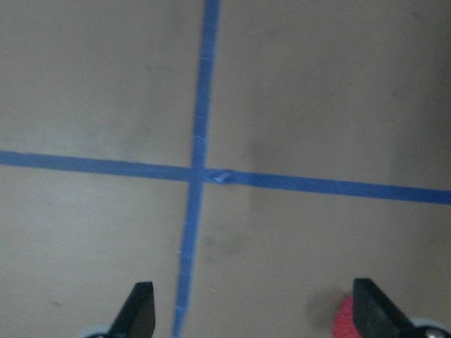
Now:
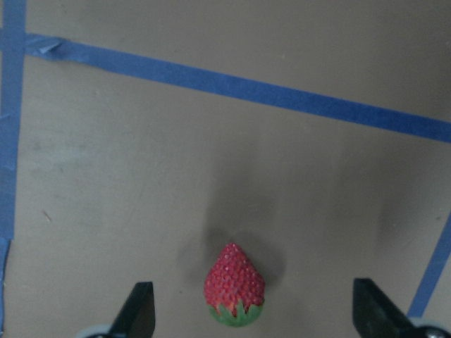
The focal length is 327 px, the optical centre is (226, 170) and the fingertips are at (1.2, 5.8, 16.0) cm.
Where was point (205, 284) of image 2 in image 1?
[332, 329]
